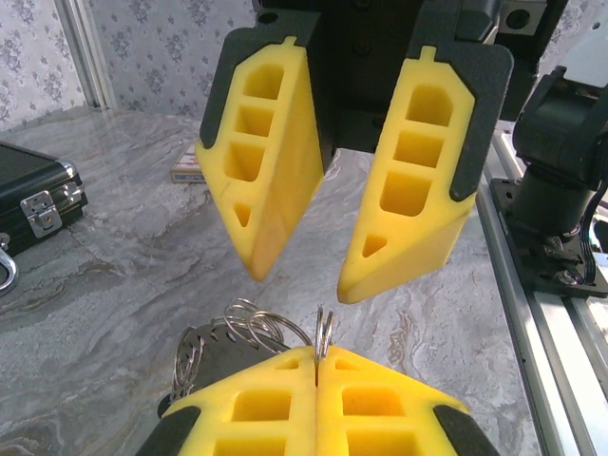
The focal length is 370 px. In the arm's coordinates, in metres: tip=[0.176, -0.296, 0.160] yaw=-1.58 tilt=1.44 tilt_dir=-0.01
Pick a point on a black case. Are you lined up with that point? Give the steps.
Black case: pixel (33, 190)
Where the gripper would land, going straight down: below the picture
Error right in the picture ≈ -0.254 m
Error up in the picture ≈ 0.239 m
Picture right, in the arm's axes = (cos(yaw), sin(yaw)) = (cos(-1.58), sin(-1.58)) = (-0.009, -1.000)
Picture up, in the arm's axes = (-sin(yaw), cos(yaw)) = (1.000, -0.009)
Move = error right · picture right + error up · picture up = -0.254 · (-0.009, -1.000) + 0.239 · (1.000, -0.009) = (0.241, 0.252) m
Goal = tip + move = (0.176, -0.296) + (0.241, 0.252) = (0.417, -0.044) m
Length of the move = √(0.241² + 0.252²) = 0.349 m
Lined up (within 0.02 m)? 0.349 ≥ 0.02, so no
